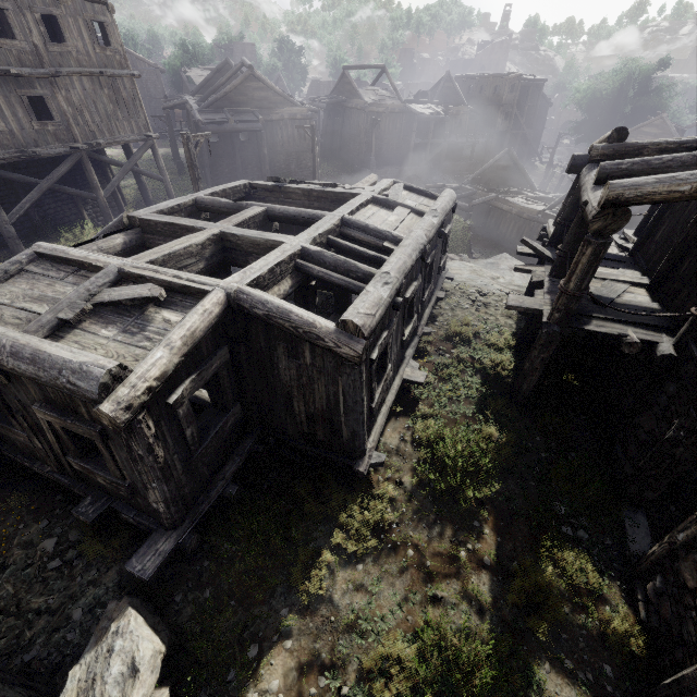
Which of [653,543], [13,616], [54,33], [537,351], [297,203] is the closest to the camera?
[13,616]

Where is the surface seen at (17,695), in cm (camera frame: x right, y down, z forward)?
(-384, 403, 405)

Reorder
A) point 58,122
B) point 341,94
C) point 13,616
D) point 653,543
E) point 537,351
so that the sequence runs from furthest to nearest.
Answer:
point 341,94
point 58,122
point 537,351
point 653,543
point 13,616

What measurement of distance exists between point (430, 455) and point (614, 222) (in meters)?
5.48

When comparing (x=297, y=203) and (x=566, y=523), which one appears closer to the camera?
(x=566, y=523)

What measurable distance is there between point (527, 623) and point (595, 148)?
34.0 ft

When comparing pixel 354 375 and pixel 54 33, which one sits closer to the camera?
pixel 354 375

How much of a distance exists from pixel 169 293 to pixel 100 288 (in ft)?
3.94

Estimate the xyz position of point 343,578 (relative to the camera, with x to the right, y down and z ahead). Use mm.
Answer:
(-79, 3707, 5609)

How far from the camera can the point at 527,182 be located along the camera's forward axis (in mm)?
32719

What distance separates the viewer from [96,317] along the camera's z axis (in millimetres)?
5566

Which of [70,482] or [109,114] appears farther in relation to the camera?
[109,114]

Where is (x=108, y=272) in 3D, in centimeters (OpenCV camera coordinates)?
(-419, -132, 609)

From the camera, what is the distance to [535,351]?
7762 mm

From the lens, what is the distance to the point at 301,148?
30859mm

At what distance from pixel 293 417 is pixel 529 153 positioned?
61.6m

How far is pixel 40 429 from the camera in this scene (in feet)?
18.6

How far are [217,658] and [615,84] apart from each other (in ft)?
206

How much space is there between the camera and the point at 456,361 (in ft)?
33.1

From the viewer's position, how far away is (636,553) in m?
5.95

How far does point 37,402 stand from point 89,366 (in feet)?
5.58

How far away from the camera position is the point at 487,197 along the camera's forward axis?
28719 mm

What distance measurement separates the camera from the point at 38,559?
5.79 metres
